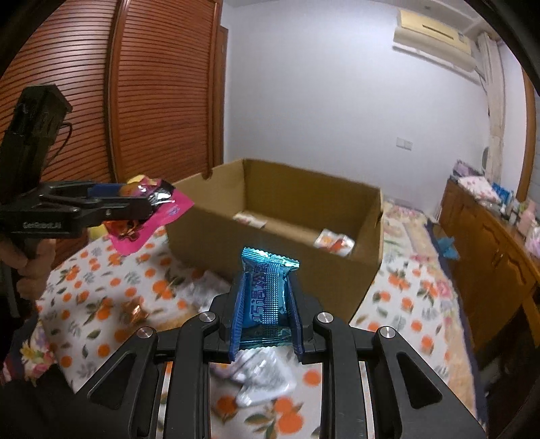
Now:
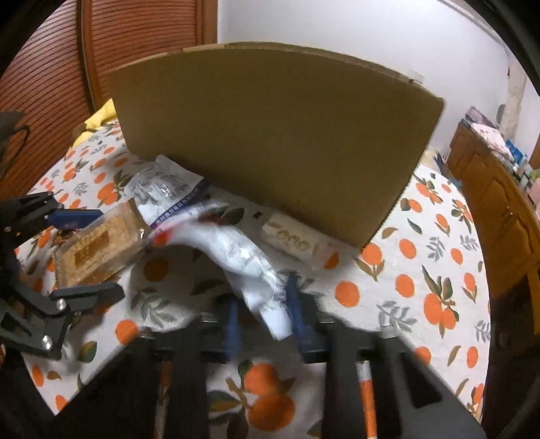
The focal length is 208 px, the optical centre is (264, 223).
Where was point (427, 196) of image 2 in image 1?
[397, 284]
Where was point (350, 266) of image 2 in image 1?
hidden
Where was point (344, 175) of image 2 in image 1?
[328, 298]
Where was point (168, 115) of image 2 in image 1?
[218, 249]
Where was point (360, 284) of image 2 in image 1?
hidden
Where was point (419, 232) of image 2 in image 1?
[385, 315]
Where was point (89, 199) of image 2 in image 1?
[145, 290]
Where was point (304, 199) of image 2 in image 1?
hidden
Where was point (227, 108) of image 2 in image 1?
hidden
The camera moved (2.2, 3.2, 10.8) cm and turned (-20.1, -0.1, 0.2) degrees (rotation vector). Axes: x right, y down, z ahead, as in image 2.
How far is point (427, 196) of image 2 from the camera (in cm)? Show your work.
Same point in image 1: (397, 284)
Lens distortion: too large to triangulate
Depth ≈ 20.1 cm
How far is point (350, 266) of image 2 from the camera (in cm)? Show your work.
Same point in image 1: hidden, so can't triangulate
Depth ≈ 14.0 cm
